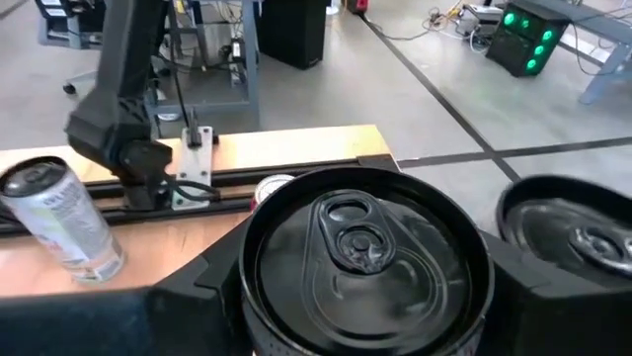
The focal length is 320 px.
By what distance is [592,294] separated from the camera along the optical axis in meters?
0.056

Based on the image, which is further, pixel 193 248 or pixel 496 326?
pixel 193 248

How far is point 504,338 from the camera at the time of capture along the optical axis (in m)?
0.069

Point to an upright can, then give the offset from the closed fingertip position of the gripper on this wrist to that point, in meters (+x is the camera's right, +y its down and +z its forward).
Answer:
[360, 246], offset (0.001, -0.001, -0.027)

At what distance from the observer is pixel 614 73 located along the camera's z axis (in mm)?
2472

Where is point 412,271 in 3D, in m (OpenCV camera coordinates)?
(0.024, 0.023, 0.079)

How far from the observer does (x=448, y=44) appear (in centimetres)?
328.7

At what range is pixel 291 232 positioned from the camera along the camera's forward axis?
88 mm

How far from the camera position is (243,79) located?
207.6cm

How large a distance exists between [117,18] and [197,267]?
1.199 ft

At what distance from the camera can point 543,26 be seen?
2623 millimetres

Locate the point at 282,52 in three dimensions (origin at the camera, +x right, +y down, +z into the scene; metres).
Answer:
(-0.261, -1.024, 2.653)

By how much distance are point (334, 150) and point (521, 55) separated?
304.5 cm

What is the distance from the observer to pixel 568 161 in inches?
77.31

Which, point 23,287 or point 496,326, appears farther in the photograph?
point 23,287

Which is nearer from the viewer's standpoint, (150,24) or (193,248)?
(150,24)

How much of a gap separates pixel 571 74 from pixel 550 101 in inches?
28.14

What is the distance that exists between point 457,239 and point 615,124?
3.127 metres
